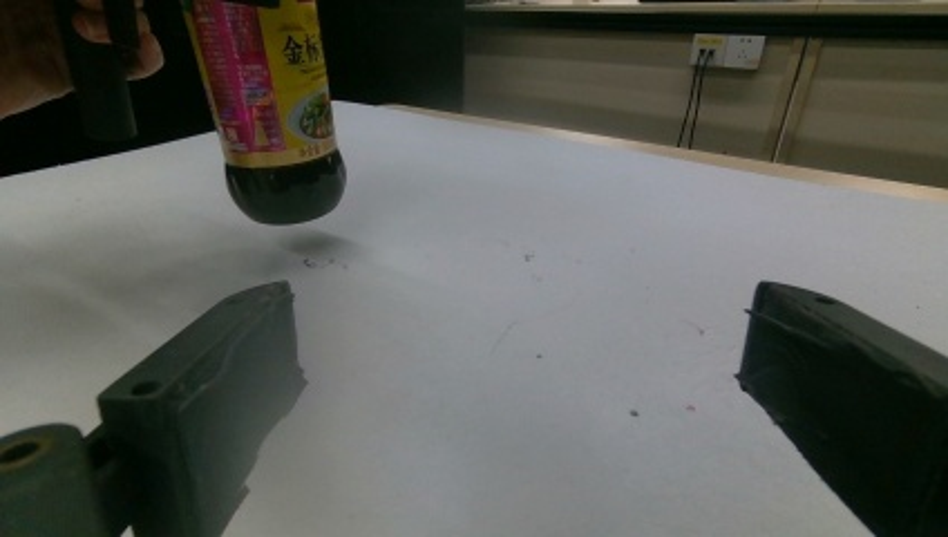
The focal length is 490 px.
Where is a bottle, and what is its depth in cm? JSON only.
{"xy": [256, 36], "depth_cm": 22.8}
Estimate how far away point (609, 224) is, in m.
0.331
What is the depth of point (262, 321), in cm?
7.9
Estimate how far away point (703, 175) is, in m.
0.404
